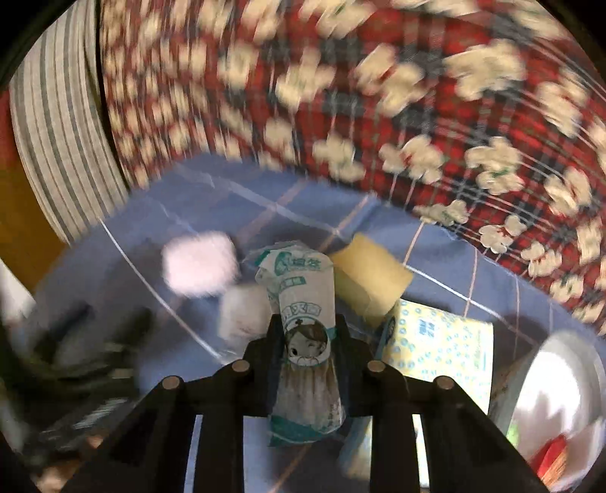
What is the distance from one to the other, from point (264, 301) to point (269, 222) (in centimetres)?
11.6

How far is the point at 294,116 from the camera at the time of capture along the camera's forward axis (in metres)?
0.268

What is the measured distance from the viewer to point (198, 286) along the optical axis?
0.191 meters

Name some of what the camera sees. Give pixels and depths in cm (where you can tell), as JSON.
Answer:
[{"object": "cotton wad", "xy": [242, 311], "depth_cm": 18.1}, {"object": "yellow sponge", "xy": [369, 279], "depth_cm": 16.8}, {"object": "white round container", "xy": [557, 383]}, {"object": "yellow dotted tissue pack", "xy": [443, 341], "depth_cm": 13.3}]

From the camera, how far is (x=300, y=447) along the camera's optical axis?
0.132m

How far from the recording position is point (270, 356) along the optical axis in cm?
8.3

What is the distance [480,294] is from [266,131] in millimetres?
372

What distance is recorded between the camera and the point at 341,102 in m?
0.221

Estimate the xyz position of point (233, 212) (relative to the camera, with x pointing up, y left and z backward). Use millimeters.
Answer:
(62, 91, -281)

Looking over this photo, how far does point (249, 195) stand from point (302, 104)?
14.2 cm

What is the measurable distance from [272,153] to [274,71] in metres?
0.142

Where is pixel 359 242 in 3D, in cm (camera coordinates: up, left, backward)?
(1.5, -4.3, -18.5)

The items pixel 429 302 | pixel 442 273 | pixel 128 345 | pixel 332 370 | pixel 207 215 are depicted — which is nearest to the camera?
pixel 332 370

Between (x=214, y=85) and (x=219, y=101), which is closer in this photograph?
(x=214, y=85)

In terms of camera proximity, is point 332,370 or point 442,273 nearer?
point 332,370

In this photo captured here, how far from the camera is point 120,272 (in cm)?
21.2

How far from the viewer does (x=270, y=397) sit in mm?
68

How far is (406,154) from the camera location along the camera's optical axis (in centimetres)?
23.0
